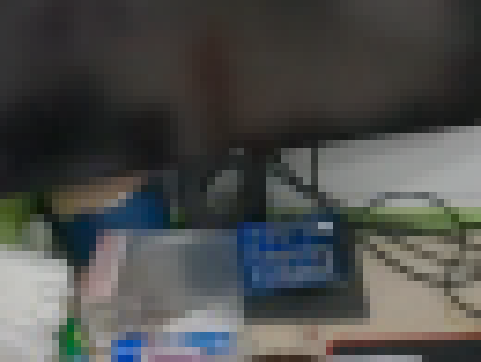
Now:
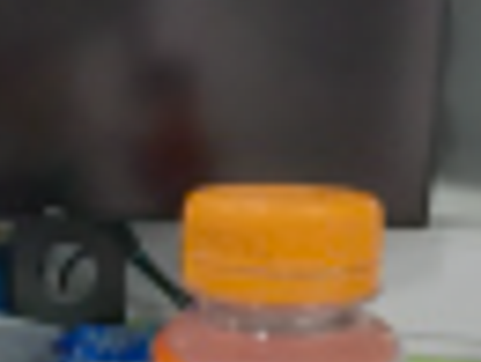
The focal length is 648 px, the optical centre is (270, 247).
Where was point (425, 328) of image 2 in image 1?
[476, 189]
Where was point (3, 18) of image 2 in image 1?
[176, 15]
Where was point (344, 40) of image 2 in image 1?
[421, 3]
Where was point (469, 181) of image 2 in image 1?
out of view
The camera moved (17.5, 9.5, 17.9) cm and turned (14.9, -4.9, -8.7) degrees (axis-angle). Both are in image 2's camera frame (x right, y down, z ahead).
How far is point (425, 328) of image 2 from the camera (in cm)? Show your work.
Match in image 1: (476, 189)
Lens distortion: too large to triangulate
Depth ≈ 55.3 cm
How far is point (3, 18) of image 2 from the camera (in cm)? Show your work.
Match in image 1: (176, 15)
Lens distortion: too large to triangulate
Depth ≈ 40.9 cm
